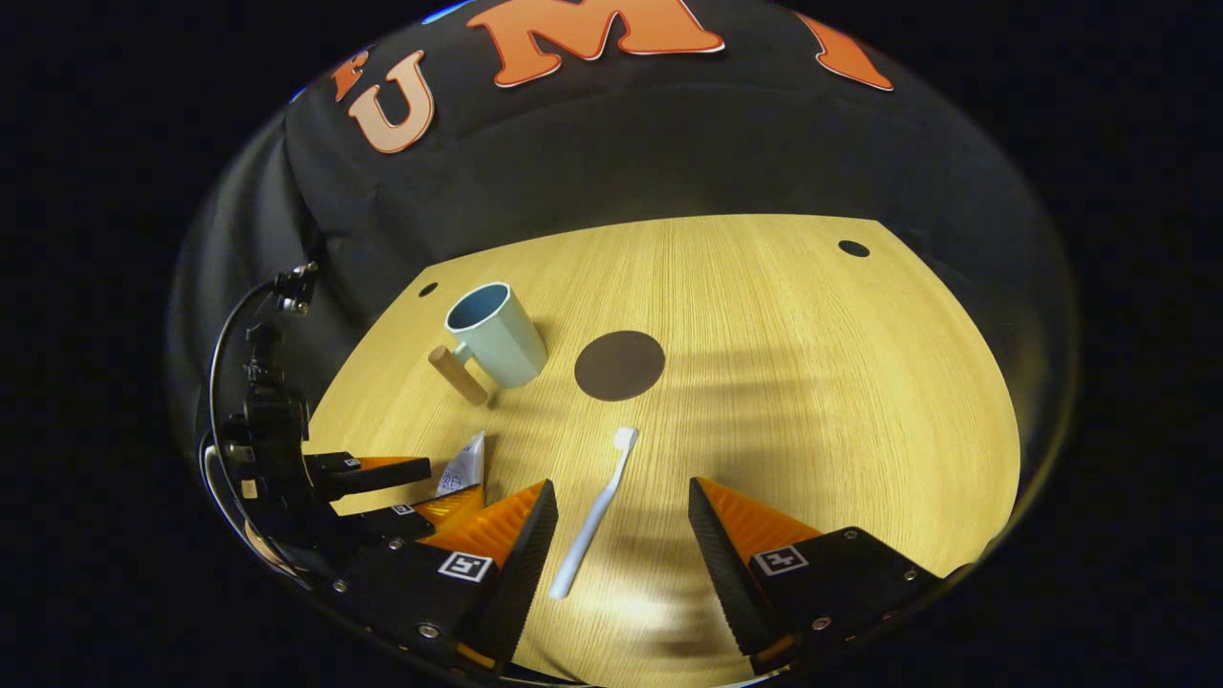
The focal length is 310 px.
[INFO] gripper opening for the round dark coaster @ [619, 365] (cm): 9.5
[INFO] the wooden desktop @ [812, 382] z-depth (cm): 24.1
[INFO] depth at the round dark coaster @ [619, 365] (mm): 310
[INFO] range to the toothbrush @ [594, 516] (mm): 206
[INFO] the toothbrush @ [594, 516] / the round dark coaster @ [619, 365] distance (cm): 16.8
